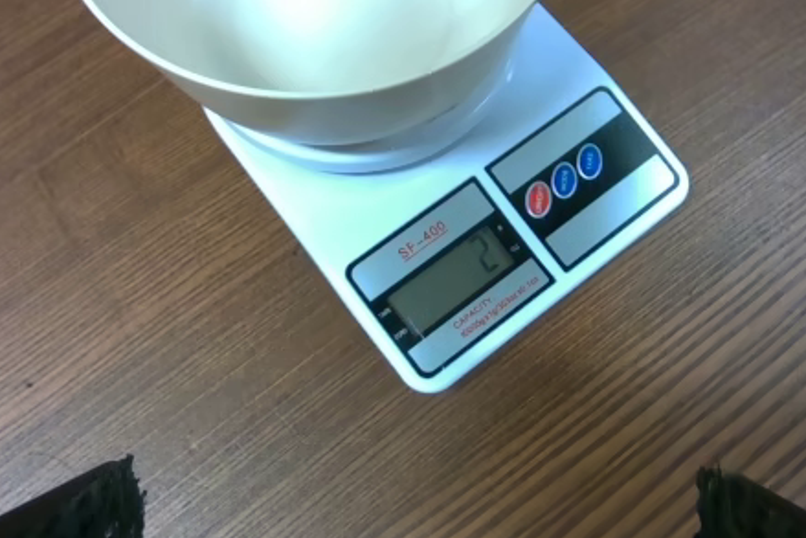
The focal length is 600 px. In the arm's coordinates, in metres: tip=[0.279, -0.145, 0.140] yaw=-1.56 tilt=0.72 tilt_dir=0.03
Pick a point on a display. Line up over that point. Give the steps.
Display: pixel (459, 287)
Where the gripper would land: (434, 468)
Error right in the picture ≈ 0.010 m
Error up in the picture ≈ 0.071 m
Picture right, in the arm's axes = (cos(yaw), sin(yaw)) = (cos(-1.56), sin(-1.56)) = (0.011, -1.000)
Picture up, in the arm's axes = (-sin(yaw), cos(yaw)) = (1.000, 0.011)
Move = error right * picture right + error up * picture up = 0.010 * (0.011, -1.000) + 0.071 * (1.000, 0.011) = (0.071, -0.009) m
Target = tip + move = (0.279, -0.145) + (0.071, -0.009) = (0.350, -0.154) m
Length of the move = sqrt(0.071^2 + (-0.009)^2) = 0.072 m
Lined up before moving (within 0.02 m)? 0.072 >= 0.02, so no
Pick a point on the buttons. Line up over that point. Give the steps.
Buttons: pixel (564, 175)
Where the gripper would land: (434, 468)
Error right in the picture ≈ 0.054 m
Error up in the picture ≈ 0.120 m
Picture right, in the arm's axes = (cos(yaw), sin(yaw)) = (cos(-1.56), sin(-1.56)) = (0.011, -1.000)
Picture up, in the arm's axes = (-sin(yaw), cos(yaw)) = (1.000, 0.011)
Move = error right * picture right + error up * picture up = 0.054 * (0.011, -1.000) + 0.120 * (1.000, 0.011) = (0.121, -0.053) m
Target = tip + move = (0.279, -0.145) + (0.121, -0.053) = (0.400, -0.198) m
Length of the move = sqrt(0.121^2 + (-0.053)^2) = 0.132 m
Lined up before moving (within 0.02 m)? 0.132 >= 0.02, so no
